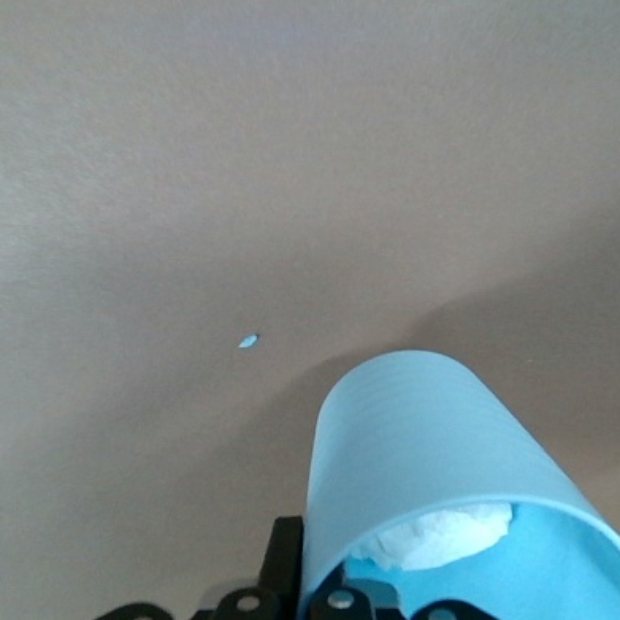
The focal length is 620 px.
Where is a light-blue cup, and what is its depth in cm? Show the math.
Location: (416, 440)
Edge pixels: (307, 520), (597, 512)
Size in pixels = sqrt((597 - 307)^2 + (520 - 512)^2) = 290 px
Physical size ≈ 6.1 cm
Depth = focal length * physical size / size in pixels = 620 * 6.1 / 290 = 13.0 cm
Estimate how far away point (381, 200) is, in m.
0.20
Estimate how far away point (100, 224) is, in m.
0.21
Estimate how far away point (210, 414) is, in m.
0.23
